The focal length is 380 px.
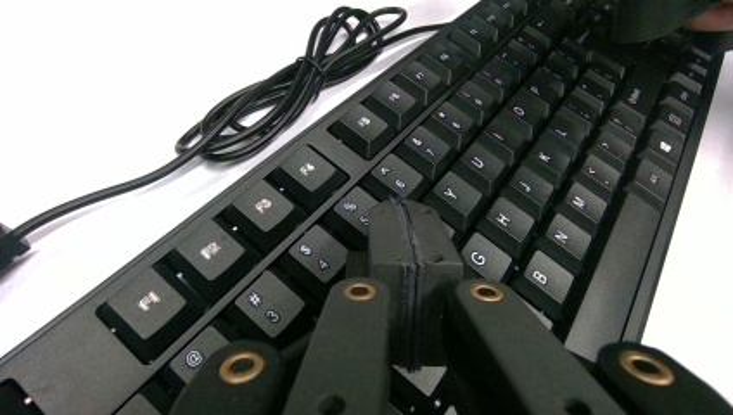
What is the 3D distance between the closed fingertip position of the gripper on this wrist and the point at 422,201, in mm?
17

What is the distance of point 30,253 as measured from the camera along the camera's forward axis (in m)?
0.113

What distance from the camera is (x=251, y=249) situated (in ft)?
0.345

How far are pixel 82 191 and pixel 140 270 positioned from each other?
0.170 feet

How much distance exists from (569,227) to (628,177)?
1.90 inches

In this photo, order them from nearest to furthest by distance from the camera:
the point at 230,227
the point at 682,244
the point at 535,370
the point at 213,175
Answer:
the point at 535,370
the point at 230,227
the point at 213,175
the point at 682,244

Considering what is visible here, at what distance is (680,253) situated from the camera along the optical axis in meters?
0.155

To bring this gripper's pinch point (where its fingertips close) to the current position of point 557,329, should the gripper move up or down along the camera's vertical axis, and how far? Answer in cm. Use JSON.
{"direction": "down", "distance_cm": 3.0}

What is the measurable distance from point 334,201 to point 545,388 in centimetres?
8.2

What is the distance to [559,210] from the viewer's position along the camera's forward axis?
133mm

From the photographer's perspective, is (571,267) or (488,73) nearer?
(571,267)

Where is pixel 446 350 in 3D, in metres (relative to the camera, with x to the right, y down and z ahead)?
(0.016, 0.028, 0.075)

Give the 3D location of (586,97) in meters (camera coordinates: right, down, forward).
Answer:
(0.101, -0.051, 0.171)

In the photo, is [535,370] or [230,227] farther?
[230,227]

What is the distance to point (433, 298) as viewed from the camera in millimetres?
76

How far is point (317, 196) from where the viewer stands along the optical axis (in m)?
0.117

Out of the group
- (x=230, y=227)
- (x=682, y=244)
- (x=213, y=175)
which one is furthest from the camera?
(x=682, y=244)

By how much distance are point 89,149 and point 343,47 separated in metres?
0.114

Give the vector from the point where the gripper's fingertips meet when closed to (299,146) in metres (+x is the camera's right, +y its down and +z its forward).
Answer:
(-0.032, -0.028, 0.014)

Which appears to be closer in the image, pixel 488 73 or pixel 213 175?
pixel 213 175

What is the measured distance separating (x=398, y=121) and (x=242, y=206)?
0.213 ft

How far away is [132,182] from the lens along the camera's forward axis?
0.120 m

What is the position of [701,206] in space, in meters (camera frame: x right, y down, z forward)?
(0.154, 0.000, 0.171)

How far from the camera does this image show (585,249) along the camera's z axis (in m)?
0.126

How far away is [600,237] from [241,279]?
124 millimetres

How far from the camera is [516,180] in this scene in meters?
0.135

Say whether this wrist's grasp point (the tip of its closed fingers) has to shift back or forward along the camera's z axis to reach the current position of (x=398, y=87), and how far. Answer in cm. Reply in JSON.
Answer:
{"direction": "forward", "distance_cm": 3.4}
